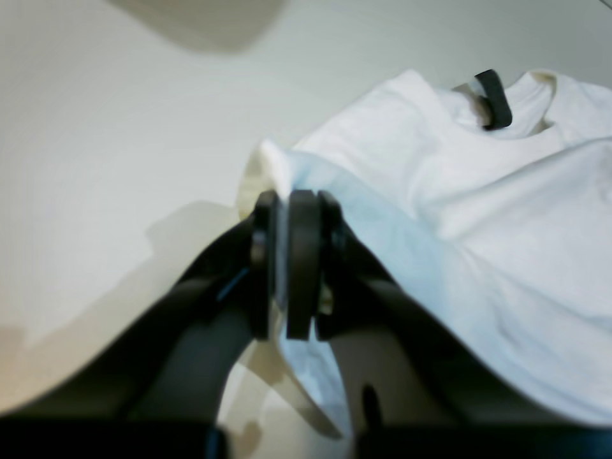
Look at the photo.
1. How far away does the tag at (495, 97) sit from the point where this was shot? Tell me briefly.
It's roughly 26.6 cm from the lens.
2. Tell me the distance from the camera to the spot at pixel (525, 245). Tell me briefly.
Roughly 24.0 cm.
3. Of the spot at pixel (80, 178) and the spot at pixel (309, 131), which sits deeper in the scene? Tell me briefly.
the spot at pixel (309, 131)
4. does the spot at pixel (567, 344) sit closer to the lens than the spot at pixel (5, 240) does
no
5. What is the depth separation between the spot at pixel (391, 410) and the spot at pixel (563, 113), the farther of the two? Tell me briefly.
It's 21.7 cm deeper.
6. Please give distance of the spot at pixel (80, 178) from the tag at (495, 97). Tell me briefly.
About 28.8 cm, straight-line.
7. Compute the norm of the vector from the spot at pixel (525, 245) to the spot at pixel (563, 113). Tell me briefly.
It comes to 12.8 cm.
